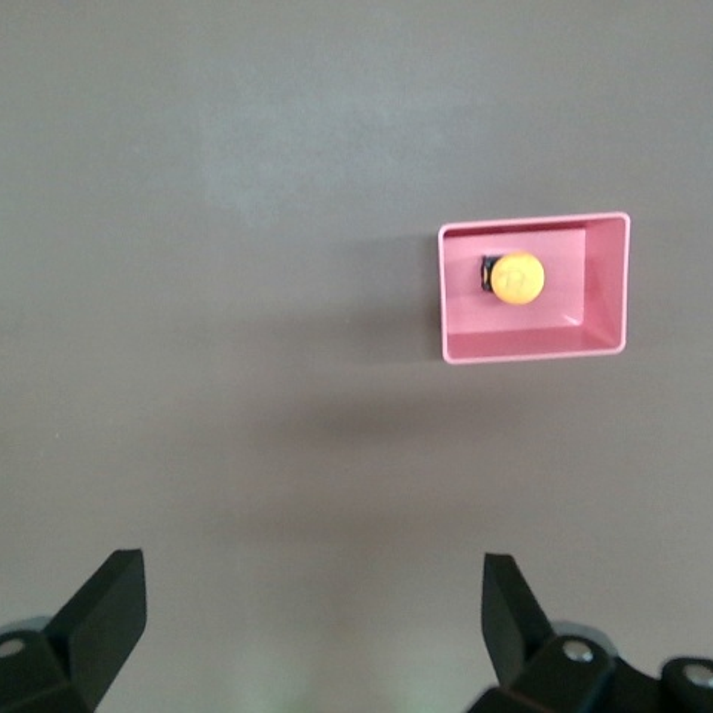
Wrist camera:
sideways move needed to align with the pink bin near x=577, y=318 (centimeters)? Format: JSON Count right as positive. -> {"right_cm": 21.2}
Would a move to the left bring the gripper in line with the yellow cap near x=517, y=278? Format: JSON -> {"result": false}
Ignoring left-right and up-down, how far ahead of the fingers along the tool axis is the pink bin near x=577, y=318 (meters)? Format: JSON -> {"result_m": 0.360}
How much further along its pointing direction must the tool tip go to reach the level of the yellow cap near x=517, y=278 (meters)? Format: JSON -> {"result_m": 0.276}
